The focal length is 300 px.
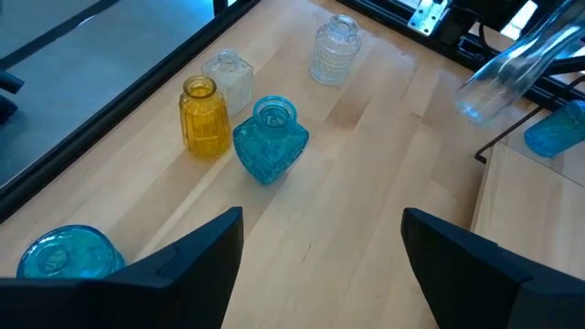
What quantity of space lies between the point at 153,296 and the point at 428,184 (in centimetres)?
46.9

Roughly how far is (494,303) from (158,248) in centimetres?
35.9

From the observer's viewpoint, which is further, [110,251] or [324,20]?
[324,20]

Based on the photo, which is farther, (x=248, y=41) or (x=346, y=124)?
(x=248, y=41)

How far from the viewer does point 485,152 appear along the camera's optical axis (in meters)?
0.510

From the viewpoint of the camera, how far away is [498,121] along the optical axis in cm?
55.5

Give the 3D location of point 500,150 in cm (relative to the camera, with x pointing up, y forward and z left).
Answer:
(2.7, 45.5, -31.9)

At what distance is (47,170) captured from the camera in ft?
1.166

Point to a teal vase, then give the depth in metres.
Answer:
[270, 137], 0.325 metres

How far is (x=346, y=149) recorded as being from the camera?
0.463m

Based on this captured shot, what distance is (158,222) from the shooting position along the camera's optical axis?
36.3cm

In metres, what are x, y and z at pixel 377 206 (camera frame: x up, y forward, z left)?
(-0.055, 0.426, -0.118)

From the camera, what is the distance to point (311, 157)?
1.460 ft

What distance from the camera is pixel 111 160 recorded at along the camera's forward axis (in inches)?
15.30

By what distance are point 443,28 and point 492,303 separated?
660 mm

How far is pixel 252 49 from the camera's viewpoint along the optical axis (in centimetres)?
53.0

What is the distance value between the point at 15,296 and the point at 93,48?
2008 mm

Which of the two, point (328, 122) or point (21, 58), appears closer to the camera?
point (328, 122)
